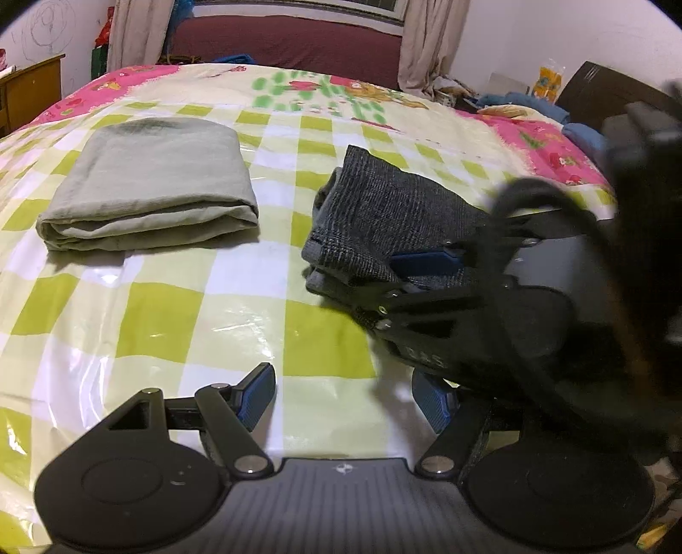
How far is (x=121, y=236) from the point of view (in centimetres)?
19.2

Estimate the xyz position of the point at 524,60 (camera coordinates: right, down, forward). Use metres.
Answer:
(1.194, -1.557, 1.447)

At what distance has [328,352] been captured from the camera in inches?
7.36

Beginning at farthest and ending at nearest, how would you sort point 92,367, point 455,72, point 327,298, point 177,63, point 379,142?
point 455,72 → point 177,63 → point 379,142 → point 327,298 → point 92,367

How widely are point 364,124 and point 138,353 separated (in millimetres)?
552

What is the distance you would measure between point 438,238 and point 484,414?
19.3 centimetres

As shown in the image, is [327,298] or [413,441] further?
[327,298]

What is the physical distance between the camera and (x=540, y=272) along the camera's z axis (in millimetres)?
113

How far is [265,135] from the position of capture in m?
0.42

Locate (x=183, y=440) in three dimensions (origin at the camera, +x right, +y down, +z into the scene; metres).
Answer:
(-0.081, 0.073, 0.133)

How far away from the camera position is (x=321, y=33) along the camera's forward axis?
1487 mm

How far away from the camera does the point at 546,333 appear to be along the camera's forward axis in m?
0.09

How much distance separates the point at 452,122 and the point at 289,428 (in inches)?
35.73

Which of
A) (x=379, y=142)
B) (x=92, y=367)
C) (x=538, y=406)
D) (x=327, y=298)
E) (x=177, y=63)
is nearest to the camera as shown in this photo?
(x=538, y=406)

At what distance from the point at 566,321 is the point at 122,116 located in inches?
22.54

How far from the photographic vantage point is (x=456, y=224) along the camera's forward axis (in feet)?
0.87

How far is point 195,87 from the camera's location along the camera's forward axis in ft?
1.89

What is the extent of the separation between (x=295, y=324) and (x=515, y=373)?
13.8 cm

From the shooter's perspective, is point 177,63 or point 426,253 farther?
point 177,63

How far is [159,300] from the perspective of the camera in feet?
0.59

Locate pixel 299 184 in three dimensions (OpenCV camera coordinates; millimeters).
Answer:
(-51, -119, 333)

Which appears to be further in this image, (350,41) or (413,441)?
(350,41)

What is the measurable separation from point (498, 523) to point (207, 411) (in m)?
0.08
